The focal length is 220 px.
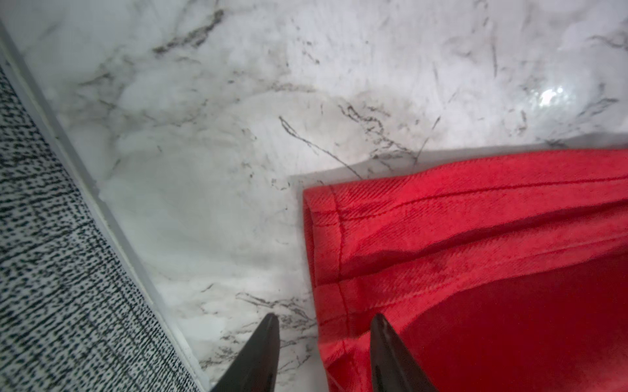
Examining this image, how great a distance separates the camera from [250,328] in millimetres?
125

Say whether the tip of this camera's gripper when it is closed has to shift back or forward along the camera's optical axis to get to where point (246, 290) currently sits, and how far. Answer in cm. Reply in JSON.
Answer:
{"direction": "forward", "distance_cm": 2.2}

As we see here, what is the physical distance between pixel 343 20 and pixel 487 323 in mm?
148

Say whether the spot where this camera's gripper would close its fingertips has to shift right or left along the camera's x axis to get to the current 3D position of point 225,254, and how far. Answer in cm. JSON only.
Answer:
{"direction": "left", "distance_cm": 4.8}

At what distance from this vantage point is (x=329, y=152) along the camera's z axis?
0.099 metres

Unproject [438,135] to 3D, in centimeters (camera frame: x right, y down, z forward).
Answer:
(5.3, -2.7, 9.9)

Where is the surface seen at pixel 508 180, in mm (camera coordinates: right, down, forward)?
(86, -8, 100)

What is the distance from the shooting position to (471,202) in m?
0.102

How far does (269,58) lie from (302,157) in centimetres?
3.9

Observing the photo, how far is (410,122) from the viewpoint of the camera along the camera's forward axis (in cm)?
9.7

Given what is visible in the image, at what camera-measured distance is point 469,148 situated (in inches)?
3.99

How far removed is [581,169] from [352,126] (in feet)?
0.352

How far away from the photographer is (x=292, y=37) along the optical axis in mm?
85

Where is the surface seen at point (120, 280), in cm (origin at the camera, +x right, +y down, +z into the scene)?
(-14.8, 5.6, 16.2)

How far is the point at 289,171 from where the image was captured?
0.100 metres

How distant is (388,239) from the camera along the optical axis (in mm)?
104

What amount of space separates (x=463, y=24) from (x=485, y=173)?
0.058m

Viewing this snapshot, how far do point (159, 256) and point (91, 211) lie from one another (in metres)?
0.086

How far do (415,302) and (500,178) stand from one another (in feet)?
0.217

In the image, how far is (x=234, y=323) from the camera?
123mm

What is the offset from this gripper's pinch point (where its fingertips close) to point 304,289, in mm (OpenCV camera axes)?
(-9, -5, 24)

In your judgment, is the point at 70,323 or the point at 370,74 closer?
the point at 370,74

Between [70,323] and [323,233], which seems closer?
[323,233]

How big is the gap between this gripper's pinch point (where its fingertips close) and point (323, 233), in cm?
3.6

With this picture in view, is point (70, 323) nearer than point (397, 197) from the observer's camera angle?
No
